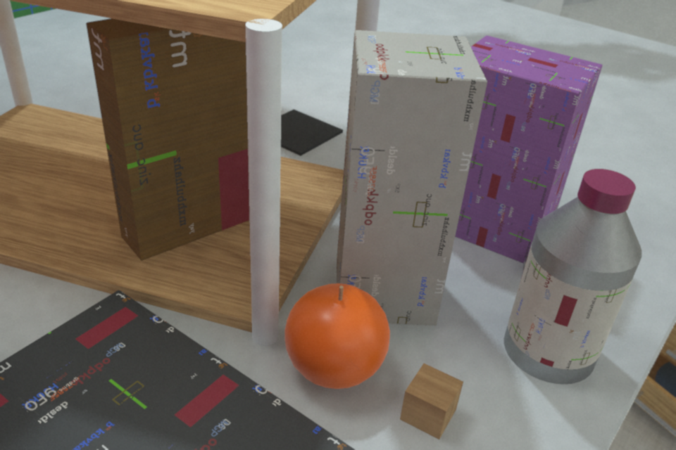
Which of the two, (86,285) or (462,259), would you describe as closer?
(86,285)

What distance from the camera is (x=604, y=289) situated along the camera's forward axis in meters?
0.39

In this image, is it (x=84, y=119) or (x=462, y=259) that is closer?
(x=462, y=259)

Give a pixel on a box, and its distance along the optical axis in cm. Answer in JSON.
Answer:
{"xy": [522, 142], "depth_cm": 49.7}

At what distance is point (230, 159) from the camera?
510 mm

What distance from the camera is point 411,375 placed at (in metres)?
0.44

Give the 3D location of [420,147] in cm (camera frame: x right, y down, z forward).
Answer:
(5.0, -4.7, 39.4)

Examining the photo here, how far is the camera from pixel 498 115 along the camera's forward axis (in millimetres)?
497

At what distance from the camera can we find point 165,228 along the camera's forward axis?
1.652 feet

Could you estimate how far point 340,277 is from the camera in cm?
45.9

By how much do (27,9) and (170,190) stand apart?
0.64 m

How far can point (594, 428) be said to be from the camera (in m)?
0.42

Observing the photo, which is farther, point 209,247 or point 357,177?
point 209,247

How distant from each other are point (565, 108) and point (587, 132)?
0.32 m

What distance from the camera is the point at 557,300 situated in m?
0.41

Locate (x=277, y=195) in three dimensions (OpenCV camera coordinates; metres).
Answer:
(-0.036, -0.018, 0.388)

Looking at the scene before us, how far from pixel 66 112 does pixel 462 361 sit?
49.5 centimetres

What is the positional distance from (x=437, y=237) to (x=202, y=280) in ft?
0.59
